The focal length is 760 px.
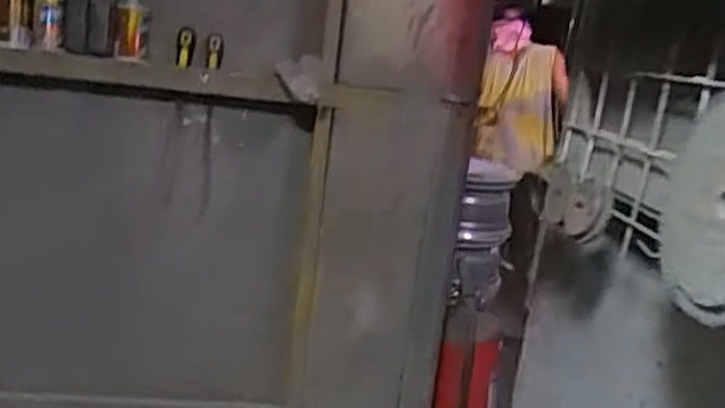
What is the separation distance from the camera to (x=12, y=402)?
47.35 inches

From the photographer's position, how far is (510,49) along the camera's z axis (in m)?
2.846

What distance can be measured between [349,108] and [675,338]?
0.750 metres

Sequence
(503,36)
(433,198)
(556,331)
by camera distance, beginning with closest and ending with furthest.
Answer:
1. (556,331)
2. (433,198)
3. (503,36)

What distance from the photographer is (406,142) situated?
49.18 inches

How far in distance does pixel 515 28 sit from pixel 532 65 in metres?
0.149

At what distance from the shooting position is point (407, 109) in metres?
1.205

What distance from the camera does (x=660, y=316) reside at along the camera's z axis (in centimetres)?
57.0

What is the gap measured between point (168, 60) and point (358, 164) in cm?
35.3

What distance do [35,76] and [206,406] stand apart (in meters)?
0.587

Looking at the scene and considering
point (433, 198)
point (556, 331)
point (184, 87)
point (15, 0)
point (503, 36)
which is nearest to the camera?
point (556, 331)

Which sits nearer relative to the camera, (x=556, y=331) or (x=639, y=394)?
(x=639, y=394)

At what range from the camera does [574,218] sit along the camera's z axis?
60.9 centimetres

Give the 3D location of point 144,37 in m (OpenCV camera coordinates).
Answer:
(-0.328, -0.250, 1.153)

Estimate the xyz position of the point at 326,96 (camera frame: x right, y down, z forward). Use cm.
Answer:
(-5.6, -16.8, 118.8)

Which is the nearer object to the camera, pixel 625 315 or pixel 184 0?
pixel 625 315

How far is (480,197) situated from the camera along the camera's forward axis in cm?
236.9

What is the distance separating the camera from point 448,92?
1171 mm

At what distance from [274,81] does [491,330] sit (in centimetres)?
58.6

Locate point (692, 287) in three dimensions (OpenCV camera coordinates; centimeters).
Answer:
(19.4, 4.9, 44.1)

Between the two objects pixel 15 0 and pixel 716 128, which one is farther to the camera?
pixel 15 0

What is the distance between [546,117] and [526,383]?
180.6 centimetres

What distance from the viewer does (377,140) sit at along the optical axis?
1.248m
